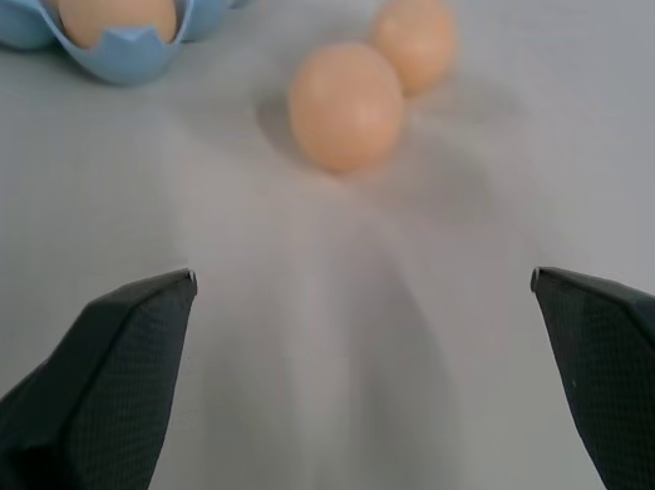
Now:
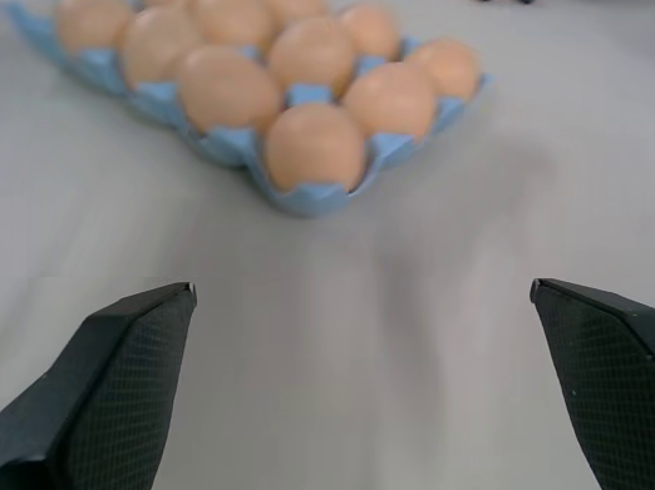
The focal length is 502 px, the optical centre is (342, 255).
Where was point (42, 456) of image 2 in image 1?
on the gripper
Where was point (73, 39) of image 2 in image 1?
out of view
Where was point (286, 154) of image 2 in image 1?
[83, 0]
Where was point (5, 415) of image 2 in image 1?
on the gripper
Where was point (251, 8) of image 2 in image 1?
out of view
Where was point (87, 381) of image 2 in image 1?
on the gripper
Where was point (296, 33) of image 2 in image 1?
out of view
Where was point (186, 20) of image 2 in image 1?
out of view
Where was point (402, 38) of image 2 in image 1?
out of view
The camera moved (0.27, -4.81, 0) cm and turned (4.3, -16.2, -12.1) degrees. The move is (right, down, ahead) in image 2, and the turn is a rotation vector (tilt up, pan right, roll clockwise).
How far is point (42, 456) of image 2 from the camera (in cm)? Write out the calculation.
Same point in image 1: it moves with the camera, so can't triangulate
Depth by eye ~ 5.4 cm
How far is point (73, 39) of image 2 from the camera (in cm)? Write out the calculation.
Same point in image 1: out of view, so can't triangulate
Depth by eye ~ 24.7 cm
